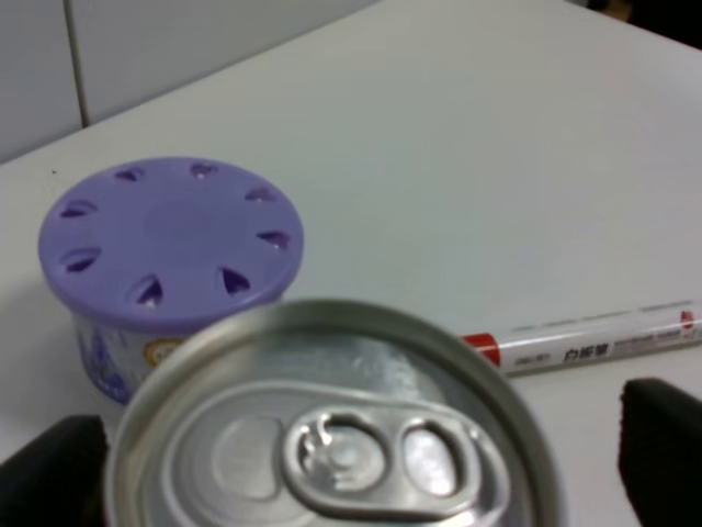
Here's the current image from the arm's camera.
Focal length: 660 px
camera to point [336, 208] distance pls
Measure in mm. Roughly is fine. 330 mm.
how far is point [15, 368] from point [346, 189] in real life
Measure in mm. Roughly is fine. 175 mm.
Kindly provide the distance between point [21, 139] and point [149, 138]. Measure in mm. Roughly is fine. 59 mm.
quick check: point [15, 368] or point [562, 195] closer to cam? Point [15, 368].
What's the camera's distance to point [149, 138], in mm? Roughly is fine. 347 mm.
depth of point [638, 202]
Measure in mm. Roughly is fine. 357 mm.
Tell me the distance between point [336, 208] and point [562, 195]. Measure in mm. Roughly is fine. 124 mm.
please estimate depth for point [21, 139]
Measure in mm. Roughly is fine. 317 mm.
